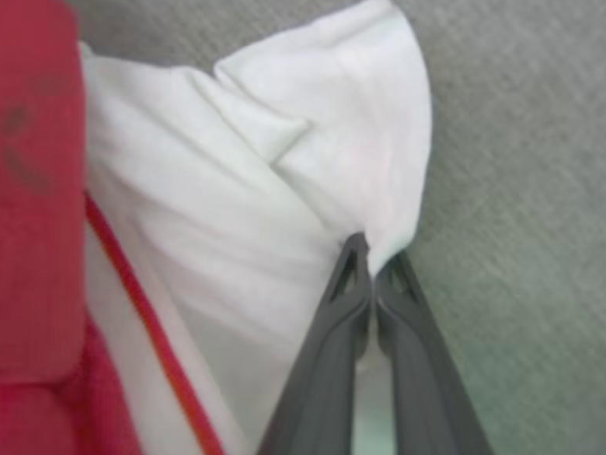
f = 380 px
[request] I need to know: is the spot at [111, 47] over 4 cm from the camera?
[reply] yes
[request] Report the depth value at the spot at [391, 110]. [cm]
[reply] 8.5 cm
[request] Checking: how far is the spot at [321, 236] from my camera right now? [cm]
[reply] 9.1 cm
[request] How far do you reckon the spot at [165, 299] is from the spot at [313, 288]? [cm]
[reply] 3.6 cm
[request] Work out how far the spot at [165, 299] is from the camera's viewpoint. [cm]
[reply] 9.9 cm
